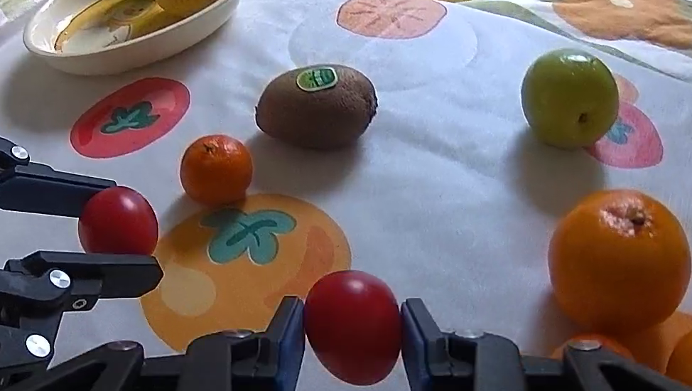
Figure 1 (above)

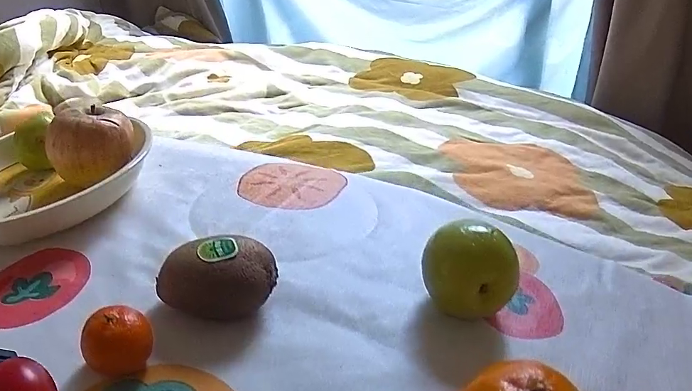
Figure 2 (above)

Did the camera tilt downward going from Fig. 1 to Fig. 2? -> no
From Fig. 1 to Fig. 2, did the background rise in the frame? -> no
